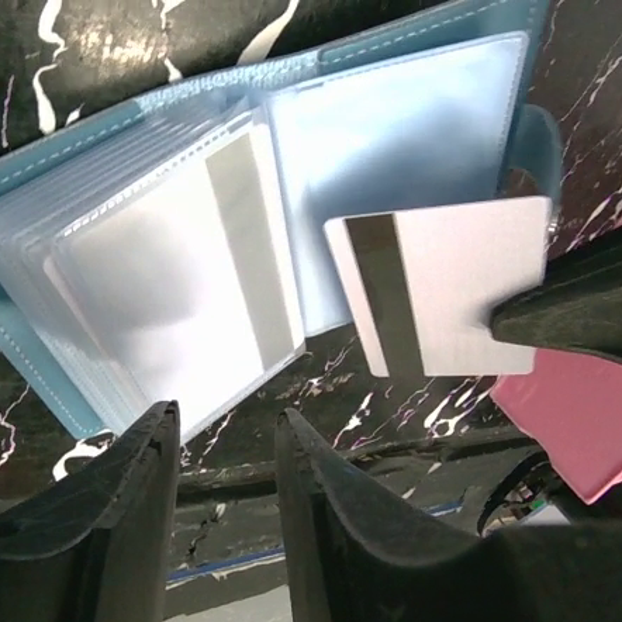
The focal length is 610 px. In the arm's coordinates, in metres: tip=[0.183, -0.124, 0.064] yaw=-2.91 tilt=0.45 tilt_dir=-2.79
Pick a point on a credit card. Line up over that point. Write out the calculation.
Credit card: at (458, 282)
Where the gripper would land: (178, 334)
Gap right in the image ≈ 0.074 m
Gap up in the image ≈ 0.010 m
Image right, in the arm's axes = (cos(yaw), sin(yaw)) = (cos(-2.91), sin(-2.91)) = (-0.973, -0.230)
Image up, in the arm's axes = (-sin(yaw), cos(yaw)) = (0.230, -0.973)
Move = gap right * image right + gap up * image up = 0.074 * (-0.973, -0.230) + 0.010 * (0.230, -0.973) = (-0.070, -0.027) m
Goal = tip + move = (0.183, -0.124) + (-0.070, -0.027) = (0.113, -0.151) m
Length of the move = sqrt((-0.070)^2 + (-0.027)^2) = 0.075 m
Lined up before the move (within 0.02 m)? 0.075 >= 0.02, so no
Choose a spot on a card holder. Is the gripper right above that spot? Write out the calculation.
Card holder: at (213, 238)
Where the gripper would land: (178, 334)
Gap right in the image ≈ 0.012 m
Gap up in the image ≈ 0.028 m
Image right, in the arm's axes = (cos(yaw), sin(yaw)) = (cos(-2.91), sin(-2.91)) = (-0.973, -0.230)
Image up, in the arm's axes = (-sin(yaw), cos(yaw)) = (0.230, -0.973)
Move = gap right * image right + gap up * image up = 0.012 * (-0.973, -0.230) + 0.028 * (0.230, -0.973) = (-0.005, -0.030) m
Goal = tip + move = (0.183, -0.124) + (-0.005, -0.030) = (0.178, -0.154) m
Length of the move = sqrt((-0.005)^2 + (-0.030)^2) = 0.030 m
Lined up (within 0.02 m)? 0.030 >= 0.02, so no
